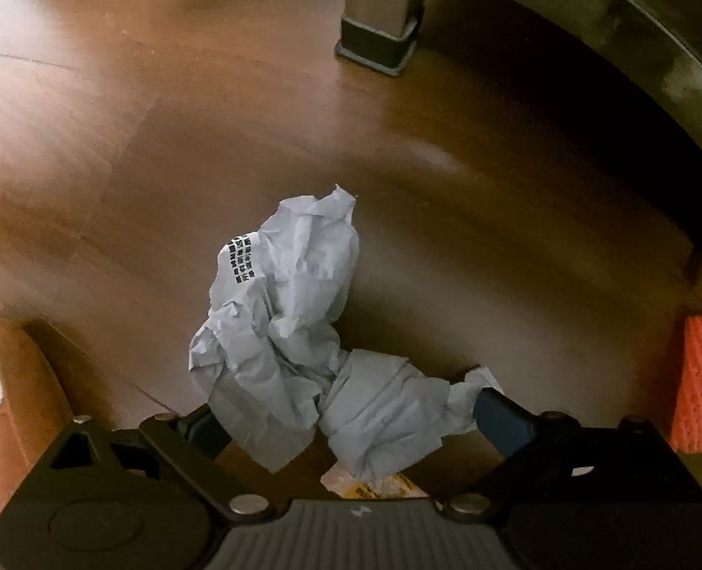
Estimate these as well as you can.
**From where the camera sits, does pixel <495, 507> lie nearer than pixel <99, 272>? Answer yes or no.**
Yes

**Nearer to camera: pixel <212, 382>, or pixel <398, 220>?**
Pixel <212, 382> is closest.

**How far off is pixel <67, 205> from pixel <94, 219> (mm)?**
Roughly 27 mm in a straight line.

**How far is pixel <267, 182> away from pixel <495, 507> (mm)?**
Looks like 160 mm.

